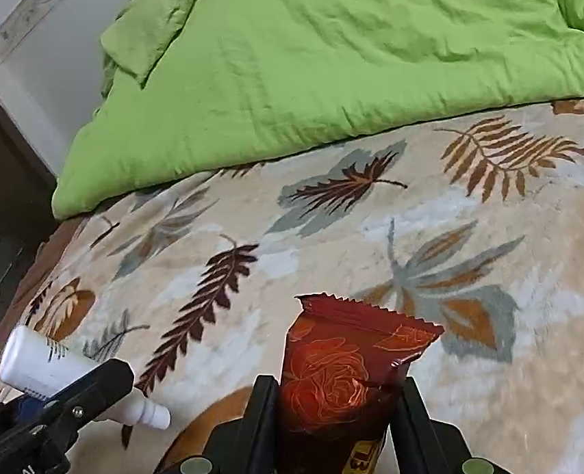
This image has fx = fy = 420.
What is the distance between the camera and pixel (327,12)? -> The depth of pixel (327,12) is 0.537 m.
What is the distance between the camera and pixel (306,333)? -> The depth of pixel (306,333) is 0.113 m.
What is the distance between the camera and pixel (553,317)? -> The depth of pixel (553,317) is 0.221 m.
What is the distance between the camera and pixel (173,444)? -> The depth of pixel (173,444) is 0.280 m.
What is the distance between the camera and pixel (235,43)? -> The depth of pixel (235,43) is 0.569 m.
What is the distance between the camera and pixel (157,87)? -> The depth of pixel (157,87) is 0.625 m.
